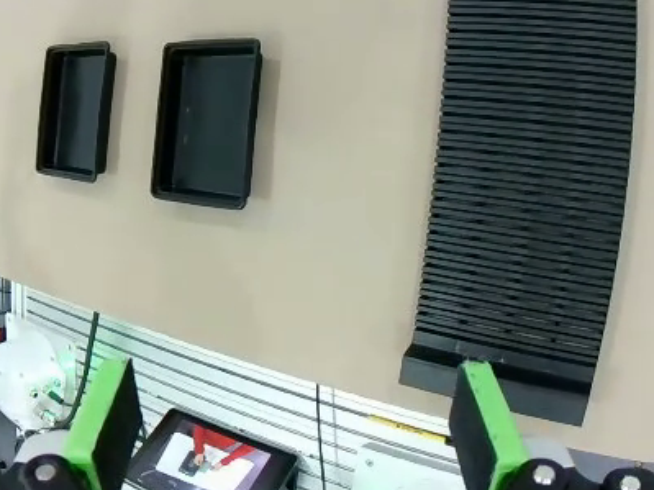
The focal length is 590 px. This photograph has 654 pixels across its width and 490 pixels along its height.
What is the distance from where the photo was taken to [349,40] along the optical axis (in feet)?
1.933

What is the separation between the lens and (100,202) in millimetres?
773

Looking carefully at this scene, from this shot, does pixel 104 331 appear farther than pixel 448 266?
Yes

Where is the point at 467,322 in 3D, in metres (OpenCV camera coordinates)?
(0.133, 0.073, 0.542)

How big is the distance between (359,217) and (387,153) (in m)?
0.072

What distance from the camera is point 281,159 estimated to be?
0.639 meters

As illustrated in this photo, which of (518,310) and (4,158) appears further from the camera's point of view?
(4,158)

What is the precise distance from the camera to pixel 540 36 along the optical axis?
48.4 centimetres

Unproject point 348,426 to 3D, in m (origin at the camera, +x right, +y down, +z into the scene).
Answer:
(0.031, 0.249, 0.781)

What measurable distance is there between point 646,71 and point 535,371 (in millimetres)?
290

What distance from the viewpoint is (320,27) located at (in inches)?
23.70

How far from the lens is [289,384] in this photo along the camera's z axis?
2.675ft

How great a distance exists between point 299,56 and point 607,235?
1.204 feet

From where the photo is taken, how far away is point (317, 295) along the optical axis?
634 millimetres

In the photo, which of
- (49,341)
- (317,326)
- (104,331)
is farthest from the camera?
(49,341)

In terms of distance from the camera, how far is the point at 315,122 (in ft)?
2.020

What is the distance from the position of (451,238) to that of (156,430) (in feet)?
1.995

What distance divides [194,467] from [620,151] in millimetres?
713

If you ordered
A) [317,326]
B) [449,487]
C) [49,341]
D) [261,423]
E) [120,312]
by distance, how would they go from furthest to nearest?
[49,341], [261,423], [120,312], [449,487], [317,326]

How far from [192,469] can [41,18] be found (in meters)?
0.742

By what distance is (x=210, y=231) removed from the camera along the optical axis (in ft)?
2.268

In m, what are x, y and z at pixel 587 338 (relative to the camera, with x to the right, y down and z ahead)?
(0.235, 0.085, 0.491)

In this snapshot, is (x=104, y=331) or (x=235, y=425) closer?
(x=235, y=425)
